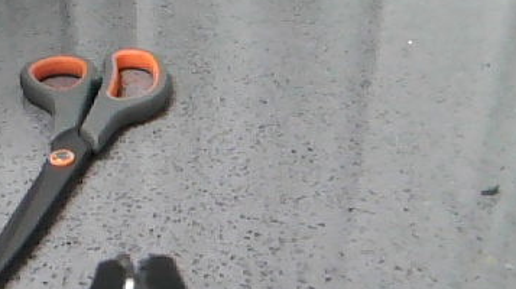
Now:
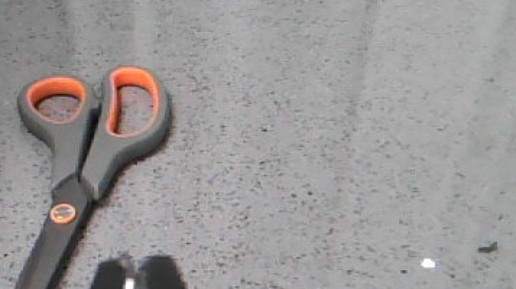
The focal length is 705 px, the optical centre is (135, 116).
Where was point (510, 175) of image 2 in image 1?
[511, 136]
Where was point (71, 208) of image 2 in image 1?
[70, 153]
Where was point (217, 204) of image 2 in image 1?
[216, 157]
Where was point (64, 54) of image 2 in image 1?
[67, 45]
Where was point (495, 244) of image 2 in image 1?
[498, 189]
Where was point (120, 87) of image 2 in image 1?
[122, 69]
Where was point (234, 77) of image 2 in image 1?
[234, 63]
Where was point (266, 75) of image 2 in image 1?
[266, 62]
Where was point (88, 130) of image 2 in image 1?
[89, 96]
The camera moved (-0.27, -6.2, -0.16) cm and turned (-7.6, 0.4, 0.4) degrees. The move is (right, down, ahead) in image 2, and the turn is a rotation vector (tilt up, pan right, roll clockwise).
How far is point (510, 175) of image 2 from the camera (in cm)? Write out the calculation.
Same point in image 1: (511, 136)
Lens distortion: small
With the camera's turn undone = (511, 136) rotated by (7.6, -0.4, -0.4) degrees = (506, 40)
Parallax in y = 40 − 175 = -135 px
Pixels from centre = 40 − 116 = -76 px
Depth = (focal length × move down − pixels from centre × move ahead) / parallax = (705 × (-6.2) − (-76) × (-0.16)) / (-135) = (-4371 − 12.16) / (-135) = -4383.16 / (-135) = 32.5 cm
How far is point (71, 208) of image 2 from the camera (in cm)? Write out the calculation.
Same point in image 1: (70, 153)
Lens distortion: small
With the camera's turn undone = (70, 153) rotated by (7.6, -0.4, -0.4) degrees = (65, 60)
Parallax in y = 60 − 208 = -148 px
Pixels from centre = 60 − 116 = -56 px
Depth = (focal length × move down − pixels from centre × move ahead) / parallax = (705 × (-6.2) − (-56) × (-0.16)) / (-148) = (-4371 − 8.96) / (-148) = -4379.96 / (-148) = 29.6 cm
